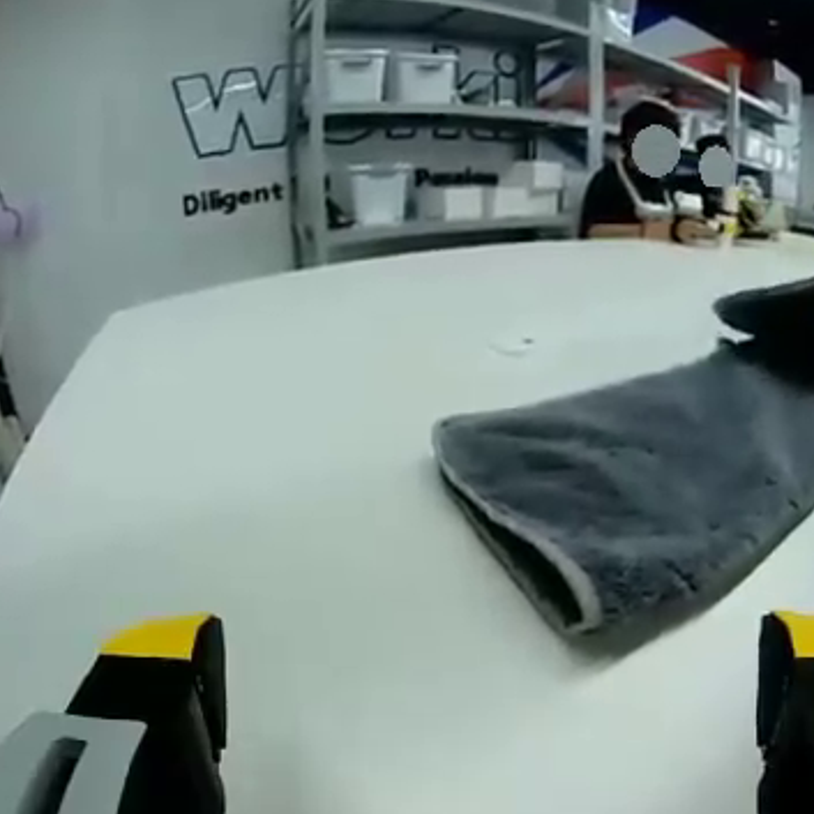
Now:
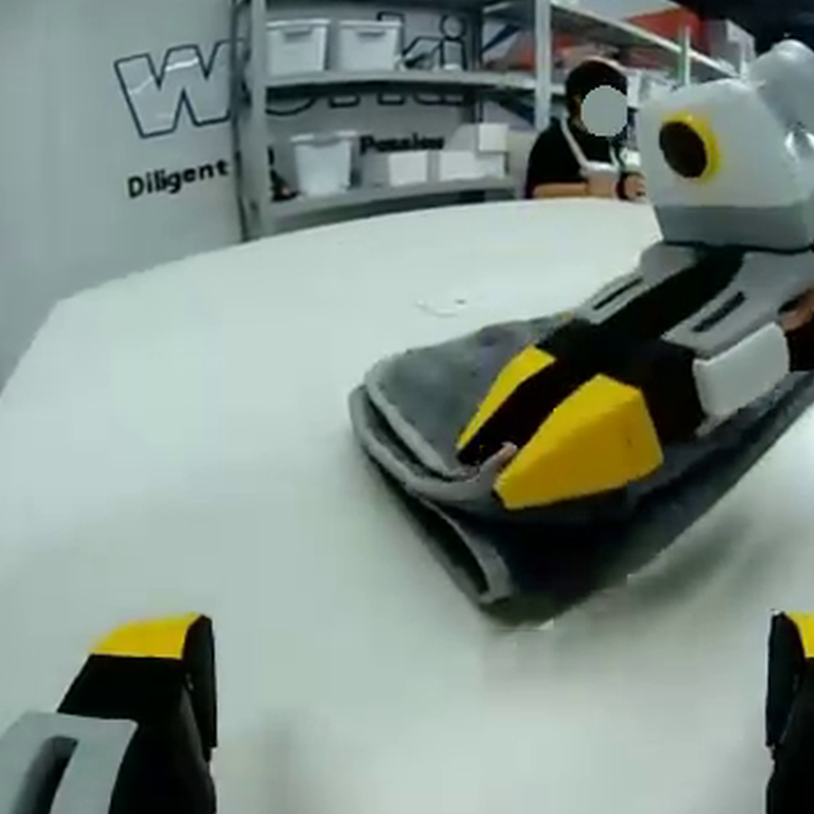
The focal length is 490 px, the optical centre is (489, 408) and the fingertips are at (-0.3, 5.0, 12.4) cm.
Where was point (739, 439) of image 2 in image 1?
[812, 472]
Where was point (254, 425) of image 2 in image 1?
[326, 448]
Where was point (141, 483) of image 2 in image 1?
[203, 497]
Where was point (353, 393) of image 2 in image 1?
[436, 426]
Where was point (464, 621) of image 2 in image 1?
[546, 651]
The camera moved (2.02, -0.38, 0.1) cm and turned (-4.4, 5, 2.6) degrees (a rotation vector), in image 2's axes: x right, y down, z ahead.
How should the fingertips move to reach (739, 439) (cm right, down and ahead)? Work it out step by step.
In image 1: (812, 472)
Lens distortion: too large to triangulate
Depth ≈ 24.8 cm
Right of the camera ≈ 13.9 cm
Down from the camera ≈ 1.7 cm
From the fingertips = (right, down, depth) − fingertips = (13.9, 1.7, 24.8) − (-0.3, 5.0, 12.4) = (14.2, -3.3, 12.4) cm
Between the fingers? no
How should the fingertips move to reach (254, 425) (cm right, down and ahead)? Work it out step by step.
In image 1: (326, 448)
Lens distortion: too large to triangulate
Depth ≈ 28.2 cm
Right of the camera ≈ -14.7 cm
Down from the camera ≈ 1.1 cm
From the fingertips = (right, down, depth) − fingertips = (-14.7, 1.1, 28.2) − (-0.3, 5.0, 12.4) = (-14.4, -3.9, 15.8) cm
Between the fingers? no
